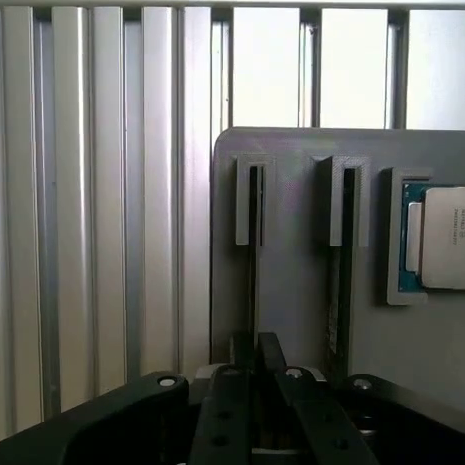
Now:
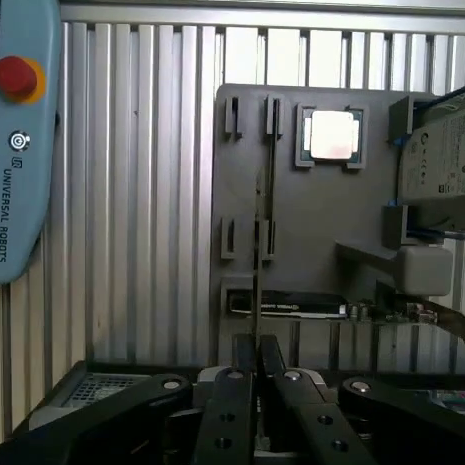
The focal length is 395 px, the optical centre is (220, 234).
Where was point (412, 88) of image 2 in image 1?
out of view
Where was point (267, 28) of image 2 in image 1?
[320, 8]
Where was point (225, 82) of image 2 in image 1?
[233, 123]
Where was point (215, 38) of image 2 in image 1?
[211, 29]
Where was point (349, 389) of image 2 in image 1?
on the gripper
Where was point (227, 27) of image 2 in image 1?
[235, 7]
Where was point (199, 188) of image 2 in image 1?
[184, 338]
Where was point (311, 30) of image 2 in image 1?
[411, 10]
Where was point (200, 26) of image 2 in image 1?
[179, 7]
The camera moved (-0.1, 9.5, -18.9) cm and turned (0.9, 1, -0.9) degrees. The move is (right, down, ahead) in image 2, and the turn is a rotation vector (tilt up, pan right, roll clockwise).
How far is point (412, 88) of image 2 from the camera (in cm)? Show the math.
Match in image 1: out of view, so can't triangulate
Depth by eye ≈ 37.2 cm
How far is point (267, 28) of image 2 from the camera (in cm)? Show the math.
Match in image 1: (320, 8)
Lens distortion: small
Corrected for the turn = (320, 8) rotated by (-0.9, -1, 0.9) degrees = (315, 19)
Parallax in x = 315 − 267 = 48 px
Pixels from centre = 315 − 220 = 95 px
Depth = (focal length × move right − pixels from centre × move ahead) ÷ parallax = (395 × (-0.1) − 95 × (-18.9)) ÷ 48 = (-39.5 − (-1795.5)) ÷ 48 = 1756 ÷ 48 = 36.6 cm
